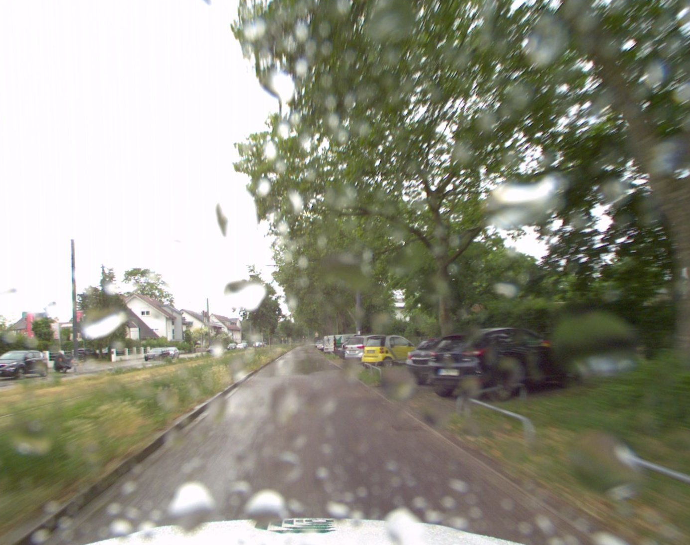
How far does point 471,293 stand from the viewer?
91.8 ft

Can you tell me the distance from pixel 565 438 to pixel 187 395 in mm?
7954

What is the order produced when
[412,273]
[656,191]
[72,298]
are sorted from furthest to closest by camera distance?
[72,298] → [412,273] → [656,191]

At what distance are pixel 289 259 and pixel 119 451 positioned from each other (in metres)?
39.8

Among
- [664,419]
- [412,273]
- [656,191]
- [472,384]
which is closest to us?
[664,419]

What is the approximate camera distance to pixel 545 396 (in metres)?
10.3

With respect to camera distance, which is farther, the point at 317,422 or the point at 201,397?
the point at 201,397

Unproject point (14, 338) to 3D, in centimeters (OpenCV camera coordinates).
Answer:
(-2417, 464, 3221)

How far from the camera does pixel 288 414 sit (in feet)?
30.5

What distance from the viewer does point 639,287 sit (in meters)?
14.4

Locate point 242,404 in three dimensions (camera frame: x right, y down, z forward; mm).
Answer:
(-2435, 3037, 10782)

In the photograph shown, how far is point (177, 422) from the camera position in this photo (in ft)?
25.4

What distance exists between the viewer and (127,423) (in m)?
7.01

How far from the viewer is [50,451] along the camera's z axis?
411 cm

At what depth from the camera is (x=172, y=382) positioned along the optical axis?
38.9 ft

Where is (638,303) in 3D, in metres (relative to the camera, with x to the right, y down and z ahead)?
(8.28, 0.96, 14.98)

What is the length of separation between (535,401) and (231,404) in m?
6.46

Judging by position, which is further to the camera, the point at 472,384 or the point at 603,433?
the point at 472,384

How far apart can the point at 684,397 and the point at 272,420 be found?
20.3 ft

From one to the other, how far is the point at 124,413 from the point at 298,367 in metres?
18.8

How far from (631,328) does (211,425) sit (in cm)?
1194

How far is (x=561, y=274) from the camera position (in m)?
14.6

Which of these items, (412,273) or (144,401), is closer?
(144,401)
